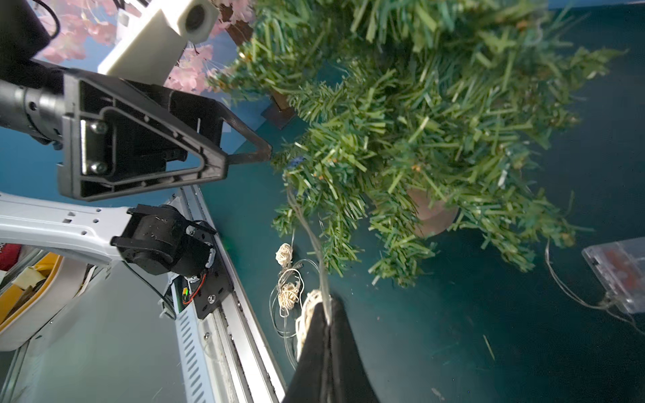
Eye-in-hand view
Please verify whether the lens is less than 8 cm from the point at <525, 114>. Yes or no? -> No.
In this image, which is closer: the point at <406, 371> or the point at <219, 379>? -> The point at <406, 371>.
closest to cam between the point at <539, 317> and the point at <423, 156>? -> The point at <423, 156>.
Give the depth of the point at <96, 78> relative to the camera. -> 12.4 cm.
